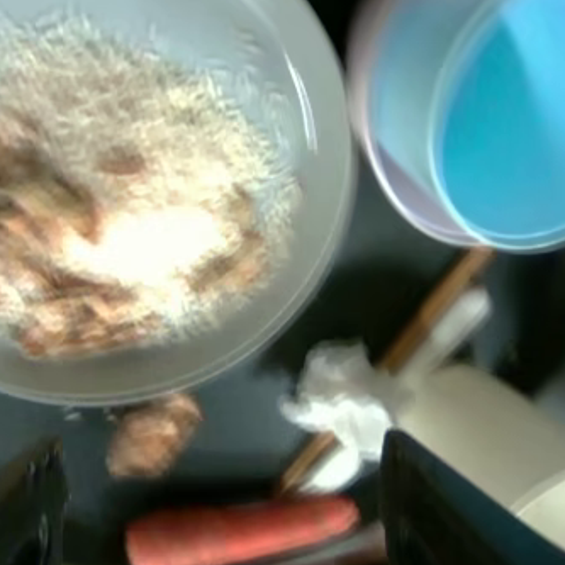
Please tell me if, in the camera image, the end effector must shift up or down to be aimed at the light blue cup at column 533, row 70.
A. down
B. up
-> B
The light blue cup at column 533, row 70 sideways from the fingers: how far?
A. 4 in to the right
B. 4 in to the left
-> A
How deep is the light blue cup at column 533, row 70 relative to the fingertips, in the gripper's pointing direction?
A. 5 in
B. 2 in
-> A
